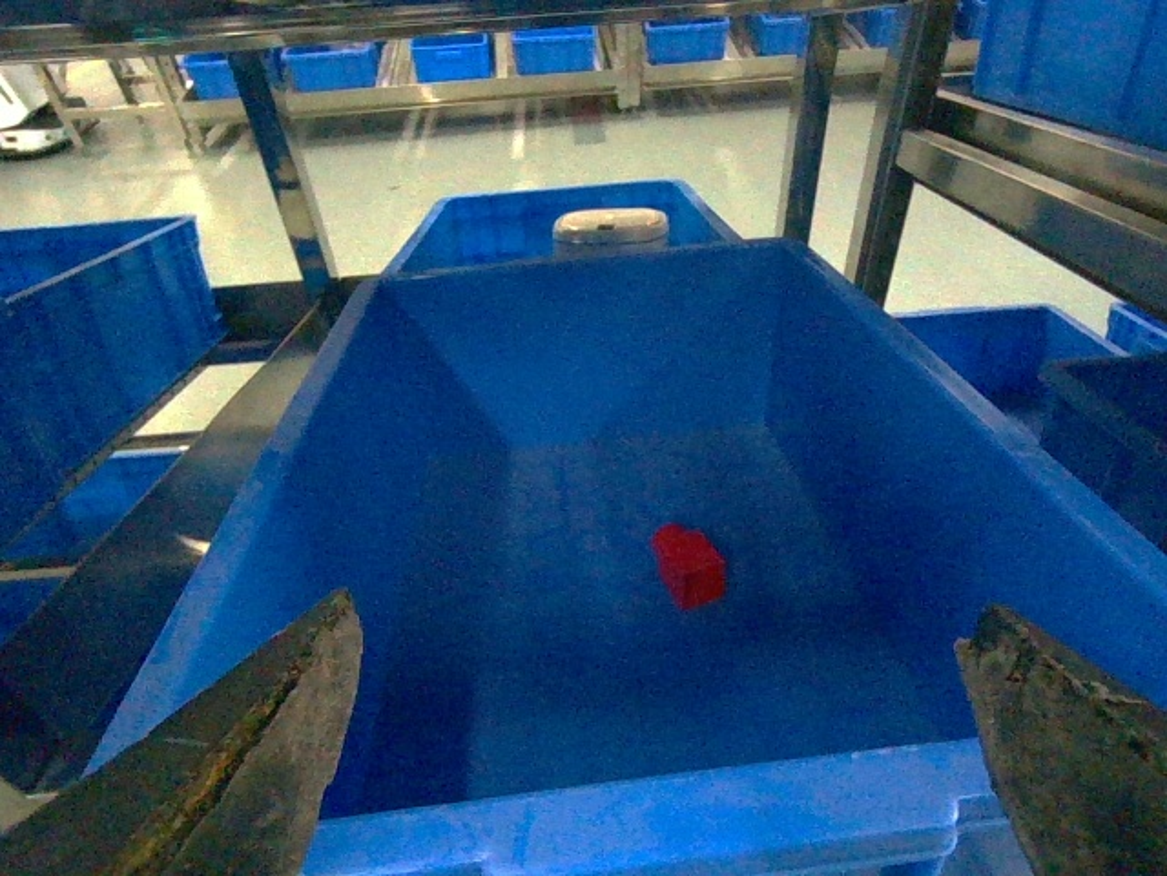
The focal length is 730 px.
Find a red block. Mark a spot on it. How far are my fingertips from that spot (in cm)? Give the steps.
Where the fingertips would meet: pixel (662, 618), depth ≈ 10.1 cm
Red block: pixel (691, 564), depth ≈ 47.7 cm
Ahead = object depth − fingertip depth = 47.7 − 10.1 = 37.6 cm
Right of the fingertips ≈ 5.2 cm
Down from the fingertips ≈ 5.0 cm
Total distance = √(ahead² + right² + down²) = √(37.6² + 5.2² + 5.0²) = 38.3 cm
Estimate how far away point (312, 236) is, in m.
0.976
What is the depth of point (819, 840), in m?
0.179
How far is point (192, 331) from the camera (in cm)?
96.4
